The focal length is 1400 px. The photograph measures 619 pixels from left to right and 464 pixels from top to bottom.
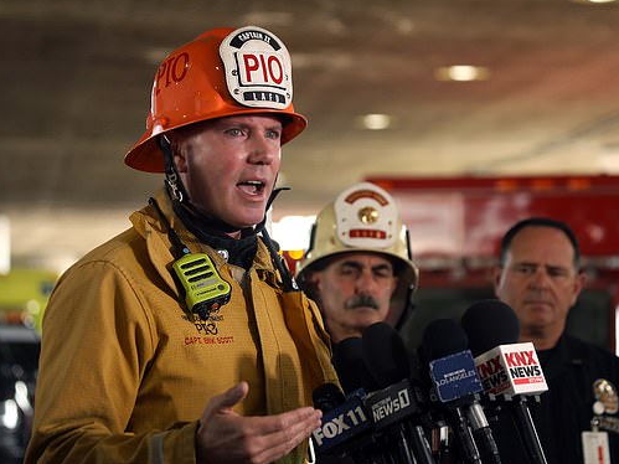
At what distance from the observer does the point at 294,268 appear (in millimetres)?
7933

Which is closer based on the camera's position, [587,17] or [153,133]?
[153,133]

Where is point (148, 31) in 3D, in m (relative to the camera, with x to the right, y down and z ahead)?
(-2.00, -2.48, 17.30)

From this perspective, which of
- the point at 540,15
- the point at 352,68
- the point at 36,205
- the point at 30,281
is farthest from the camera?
the point at 36,205

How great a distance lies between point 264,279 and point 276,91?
0.51 m

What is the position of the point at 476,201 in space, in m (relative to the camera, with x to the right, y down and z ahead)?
(1.24, -0.22, 10.38)

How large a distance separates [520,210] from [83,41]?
30.3 feet

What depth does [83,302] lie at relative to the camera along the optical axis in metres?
3.31

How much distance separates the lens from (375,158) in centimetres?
3107

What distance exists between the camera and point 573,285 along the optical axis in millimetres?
6409

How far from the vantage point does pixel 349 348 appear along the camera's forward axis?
382 centimetres

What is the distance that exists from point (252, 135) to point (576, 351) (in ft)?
8.35

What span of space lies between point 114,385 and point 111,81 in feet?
59.4

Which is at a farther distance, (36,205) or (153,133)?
(36,205)

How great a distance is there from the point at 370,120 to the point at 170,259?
22.2 metres

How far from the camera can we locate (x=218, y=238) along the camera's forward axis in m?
3.67

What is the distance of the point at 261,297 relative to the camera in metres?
3.68

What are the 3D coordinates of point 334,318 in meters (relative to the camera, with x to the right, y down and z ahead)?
(0.11, 0.38, 6.21)

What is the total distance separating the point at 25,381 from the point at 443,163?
20140mm

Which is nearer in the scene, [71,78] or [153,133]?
[153,133]

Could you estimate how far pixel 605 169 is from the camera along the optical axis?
28.4 metres

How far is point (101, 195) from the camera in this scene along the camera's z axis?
127 feet

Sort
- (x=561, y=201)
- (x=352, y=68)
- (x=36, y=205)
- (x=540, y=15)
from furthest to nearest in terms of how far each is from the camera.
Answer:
(x=36, y=205) → (x=352, y=68) → (x=540, y=15) → (x=561, y=201)
